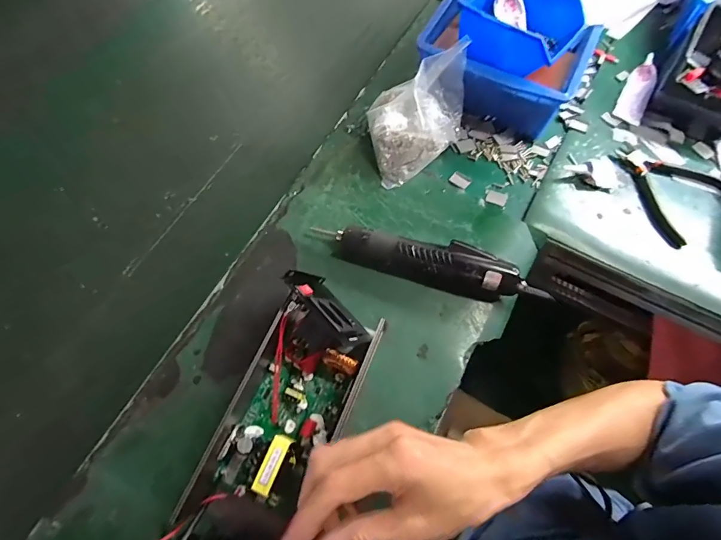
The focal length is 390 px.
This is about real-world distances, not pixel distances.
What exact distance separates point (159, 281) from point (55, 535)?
0.267 m

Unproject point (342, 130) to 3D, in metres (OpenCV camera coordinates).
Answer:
(-0.024, -0.192, 0.541)

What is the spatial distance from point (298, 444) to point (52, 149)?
101.3 centimetres

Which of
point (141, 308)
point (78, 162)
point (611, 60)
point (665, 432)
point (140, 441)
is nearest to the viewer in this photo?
point (665, 432)

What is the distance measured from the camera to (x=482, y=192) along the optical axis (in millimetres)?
504

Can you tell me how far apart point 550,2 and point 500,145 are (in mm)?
181

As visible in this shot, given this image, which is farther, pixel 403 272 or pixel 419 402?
pixel 403 272

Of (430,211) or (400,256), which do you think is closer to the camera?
(400,256)

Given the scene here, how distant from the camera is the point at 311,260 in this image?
0.467 meters

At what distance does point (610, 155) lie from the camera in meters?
0.518

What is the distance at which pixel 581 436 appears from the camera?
0.301 metres

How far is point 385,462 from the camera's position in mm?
235

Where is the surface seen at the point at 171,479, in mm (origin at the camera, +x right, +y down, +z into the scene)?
(-179, 198, 373)

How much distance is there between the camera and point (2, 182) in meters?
0.873

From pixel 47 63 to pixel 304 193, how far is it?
880 mm

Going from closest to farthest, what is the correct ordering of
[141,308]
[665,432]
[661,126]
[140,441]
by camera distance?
[665,432], [140,441], [141,308], [661,126]

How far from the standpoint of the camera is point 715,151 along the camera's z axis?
0.514 metres

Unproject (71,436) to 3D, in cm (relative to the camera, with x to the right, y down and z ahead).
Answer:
(-30.9, 17.8, 42.1)

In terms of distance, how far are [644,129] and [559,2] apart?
0.202m

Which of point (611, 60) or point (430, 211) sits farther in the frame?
point (611, 60)

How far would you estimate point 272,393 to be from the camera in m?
0.394

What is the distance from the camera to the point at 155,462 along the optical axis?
377mm

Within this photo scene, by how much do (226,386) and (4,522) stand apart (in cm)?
23.9
